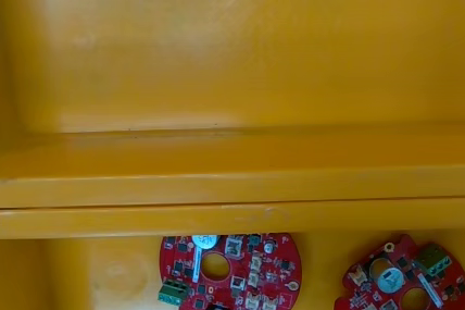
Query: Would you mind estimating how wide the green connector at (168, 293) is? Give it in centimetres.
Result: 1.7 cm.
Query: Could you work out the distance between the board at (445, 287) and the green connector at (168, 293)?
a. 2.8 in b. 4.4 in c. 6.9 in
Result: c.
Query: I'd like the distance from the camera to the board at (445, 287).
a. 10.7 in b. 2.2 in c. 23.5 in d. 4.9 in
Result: a.
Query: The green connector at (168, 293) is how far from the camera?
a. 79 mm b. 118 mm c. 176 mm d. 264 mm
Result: d.
